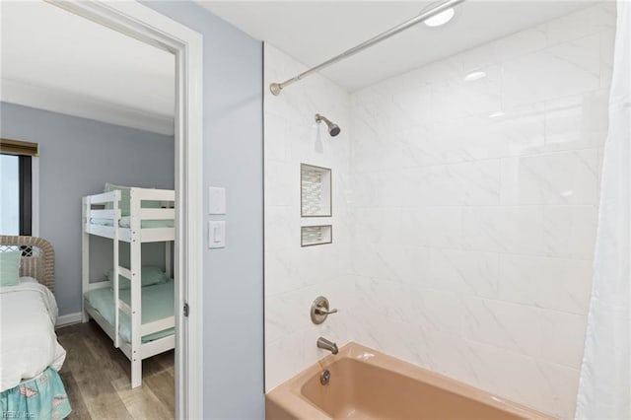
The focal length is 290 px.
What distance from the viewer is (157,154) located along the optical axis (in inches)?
151

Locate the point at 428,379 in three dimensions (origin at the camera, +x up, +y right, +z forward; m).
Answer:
(-0.95, 0.63, 1.63)

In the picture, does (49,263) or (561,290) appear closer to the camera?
(561,290)

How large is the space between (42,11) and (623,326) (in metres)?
2.64

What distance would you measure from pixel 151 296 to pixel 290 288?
203 centimetres

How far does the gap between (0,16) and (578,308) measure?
316 cm

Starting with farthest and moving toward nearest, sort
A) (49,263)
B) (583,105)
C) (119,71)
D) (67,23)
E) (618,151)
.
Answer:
(49,263)
(119,71)
(67,23)
(583,105)
(618,151)

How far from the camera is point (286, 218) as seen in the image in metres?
1.62

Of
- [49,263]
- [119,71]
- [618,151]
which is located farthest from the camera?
[49,263]

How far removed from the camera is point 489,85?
149 cm

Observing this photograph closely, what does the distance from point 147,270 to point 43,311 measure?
4.60 ft

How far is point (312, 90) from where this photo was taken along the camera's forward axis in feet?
5.83

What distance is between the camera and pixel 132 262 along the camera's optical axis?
217 cm

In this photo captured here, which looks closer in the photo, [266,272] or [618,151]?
[618,151]

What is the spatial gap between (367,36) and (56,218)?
11.9ft

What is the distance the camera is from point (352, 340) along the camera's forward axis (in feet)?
6.73

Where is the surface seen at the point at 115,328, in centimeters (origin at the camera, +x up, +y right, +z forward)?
(-98, -165, 239)

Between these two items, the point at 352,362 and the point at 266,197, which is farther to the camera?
the point at 352,362

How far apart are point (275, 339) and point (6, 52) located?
2.58 m

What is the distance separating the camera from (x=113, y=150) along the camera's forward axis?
11.5 feet

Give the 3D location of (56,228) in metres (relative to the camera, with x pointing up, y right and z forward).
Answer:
(-0.20, -2.81, 3.14)

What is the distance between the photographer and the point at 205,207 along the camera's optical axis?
125cm

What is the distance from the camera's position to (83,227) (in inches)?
129
